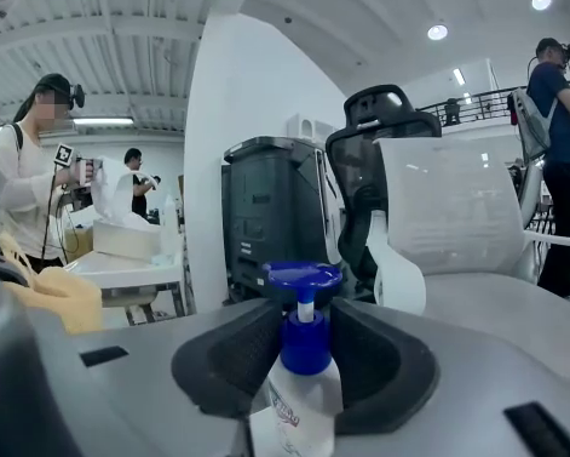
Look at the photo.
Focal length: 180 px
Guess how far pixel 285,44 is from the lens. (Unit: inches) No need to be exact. It's roughly 83 in from the lens.
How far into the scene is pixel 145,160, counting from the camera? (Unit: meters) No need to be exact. It's 3.36 m away.
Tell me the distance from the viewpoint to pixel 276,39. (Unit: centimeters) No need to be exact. 201 cm from the camera.
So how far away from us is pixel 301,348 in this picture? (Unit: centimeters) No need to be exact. 10 cm, roughly.
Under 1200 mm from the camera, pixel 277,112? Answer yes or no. no
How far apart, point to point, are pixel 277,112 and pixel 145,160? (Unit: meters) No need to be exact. Approximately 3.15 m.
